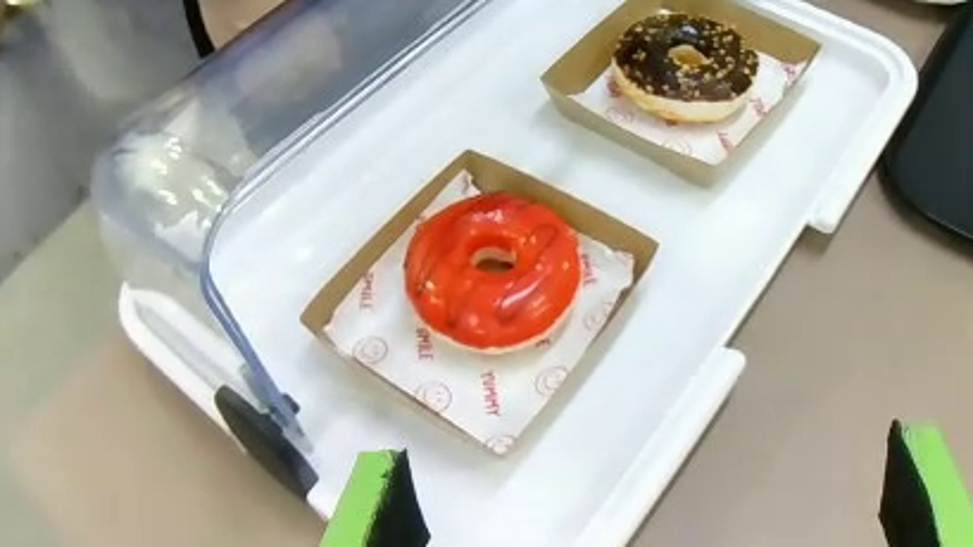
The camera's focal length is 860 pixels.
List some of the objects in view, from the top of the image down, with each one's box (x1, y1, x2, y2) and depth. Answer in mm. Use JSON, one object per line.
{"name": "chocolate donut", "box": [611, 12, 759, 121], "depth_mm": 532}
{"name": "red frosted donut", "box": [404, 193, 580, 352], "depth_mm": 432}

